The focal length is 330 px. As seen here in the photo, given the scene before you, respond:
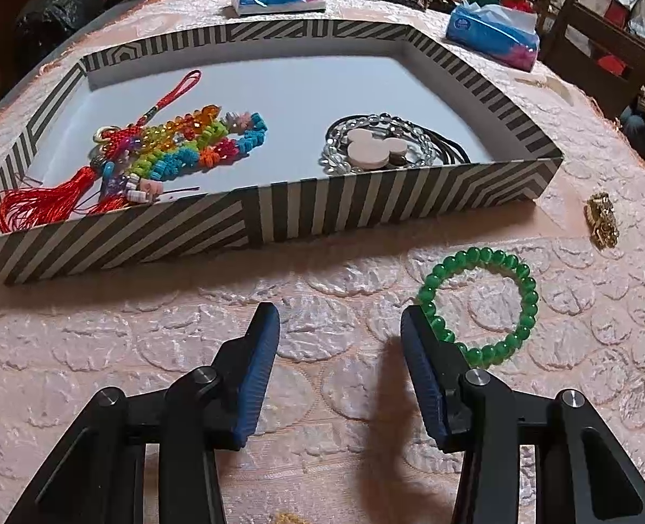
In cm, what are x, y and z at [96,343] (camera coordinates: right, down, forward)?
(-9.5, 3.6, 11.5)

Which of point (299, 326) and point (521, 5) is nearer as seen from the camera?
point (299, 326)

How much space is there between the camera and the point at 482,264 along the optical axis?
0.501 ft

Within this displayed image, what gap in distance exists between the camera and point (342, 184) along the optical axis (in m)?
0.127

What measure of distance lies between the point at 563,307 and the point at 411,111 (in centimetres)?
17.2

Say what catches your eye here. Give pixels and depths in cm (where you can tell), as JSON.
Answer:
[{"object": "green bracelet", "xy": [478, 305]}, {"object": "counter", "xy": [71, 357], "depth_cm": 10.9}, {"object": "striped box", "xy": [255, 221], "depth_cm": 13.3}]

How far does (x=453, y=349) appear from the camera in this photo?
0.301ft

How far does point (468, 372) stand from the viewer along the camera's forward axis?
0.261ft

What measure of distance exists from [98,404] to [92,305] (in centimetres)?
7.4

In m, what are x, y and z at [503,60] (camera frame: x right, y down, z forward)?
(0.248, -0.273, 0.349)

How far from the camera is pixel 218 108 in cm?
18.6

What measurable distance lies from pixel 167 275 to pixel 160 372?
0.144ft

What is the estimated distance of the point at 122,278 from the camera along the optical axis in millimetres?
133

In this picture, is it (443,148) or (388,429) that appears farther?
(443,148)

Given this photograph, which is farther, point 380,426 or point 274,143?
point 274,143

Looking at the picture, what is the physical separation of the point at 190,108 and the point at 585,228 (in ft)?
0.957

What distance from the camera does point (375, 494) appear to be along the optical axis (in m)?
0.094

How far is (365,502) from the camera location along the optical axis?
0.093 metres
